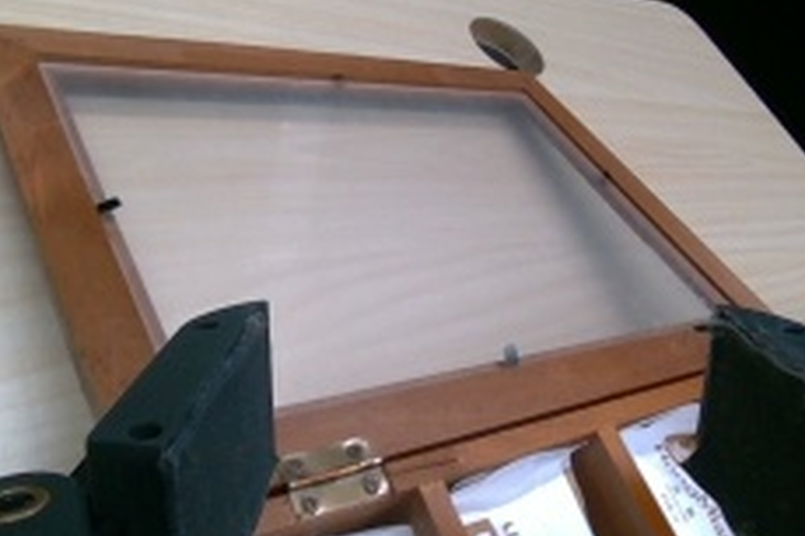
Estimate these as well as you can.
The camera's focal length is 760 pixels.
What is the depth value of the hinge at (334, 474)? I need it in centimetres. That's 17.4 centimetres.
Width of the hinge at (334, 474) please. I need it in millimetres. That'd be about 14 millimetres.
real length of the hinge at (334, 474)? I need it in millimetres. 23 millimetres end to end.
